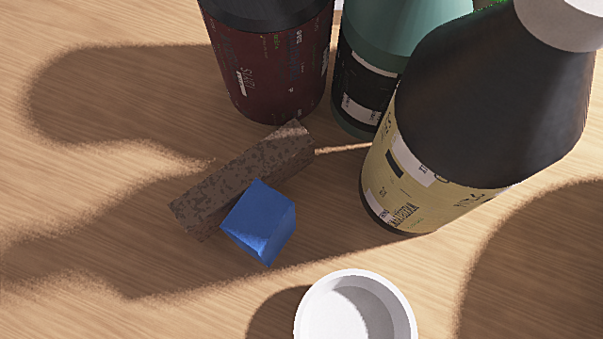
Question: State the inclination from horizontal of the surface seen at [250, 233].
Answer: 0°

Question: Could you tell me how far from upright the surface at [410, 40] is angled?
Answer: 34°

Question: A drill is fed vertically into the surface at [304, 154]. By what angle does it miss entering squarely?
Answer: 89°

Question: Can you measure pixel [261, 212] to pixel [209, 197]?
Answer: 4.9cm

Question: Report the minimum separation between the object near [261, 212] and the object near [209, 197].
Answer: 0.8cm

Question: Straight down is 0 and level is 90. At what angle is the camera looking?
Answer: 19°

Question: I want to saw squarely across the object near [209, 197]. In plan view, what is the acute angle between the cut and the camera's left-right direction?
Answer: 52°

